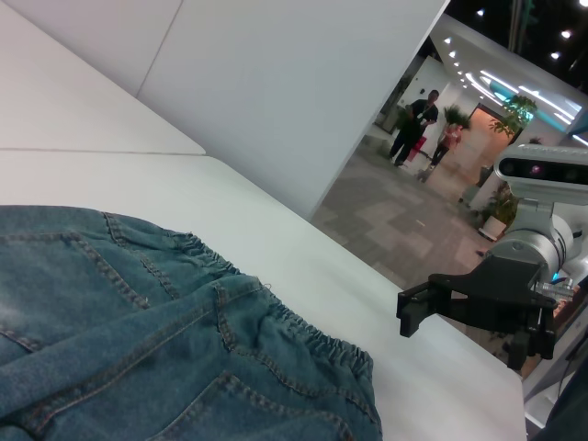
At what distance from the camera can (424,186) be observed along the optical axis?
5294 millimetres

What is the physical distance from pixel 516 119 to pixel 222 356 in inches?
199.95

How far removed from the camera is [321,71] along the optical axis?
35.52 inches

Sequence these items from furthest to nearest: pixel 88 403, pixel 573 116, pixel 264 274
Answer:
pixel 573 116 > pixel 264 274 > pixel 88 403

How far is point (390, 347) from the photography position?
0.613 m

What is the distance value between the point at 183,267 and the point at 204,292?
0.068 m

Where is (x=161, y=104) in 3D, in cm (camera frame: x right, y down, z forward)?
(-22.2, -20.9, 98.6)

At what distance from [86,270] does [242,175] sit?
0.572 meters

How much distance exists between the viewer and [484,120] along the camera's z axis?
196.24 inches

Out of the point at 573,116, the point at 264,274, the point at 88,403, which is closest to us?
the point at 88,403

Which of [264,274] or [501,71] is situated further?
[501,71]

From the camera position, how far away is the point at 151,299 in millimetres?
416

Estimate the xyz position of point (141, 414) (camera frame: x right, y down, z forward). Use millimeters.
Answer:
(-83, 108, 318)

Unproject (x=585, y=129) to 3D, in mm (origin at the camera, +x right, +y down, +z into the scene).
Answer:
(2531, -802, 4805)

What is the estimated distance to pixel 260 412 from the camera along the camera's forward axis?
376 mm

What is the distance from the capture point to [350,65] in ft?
2.921

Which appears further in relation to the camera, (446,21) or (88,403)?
(446,21)

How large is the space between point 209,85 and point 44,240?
601 millimetres

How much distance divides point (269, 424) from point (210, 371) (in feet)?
0.172

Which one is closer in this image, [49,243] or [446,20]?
[49,243]

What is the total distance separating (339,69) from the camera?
895 mm

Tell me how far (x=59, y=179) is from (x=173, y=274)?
0.171 metres

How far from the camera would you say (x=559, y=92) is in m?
4.823
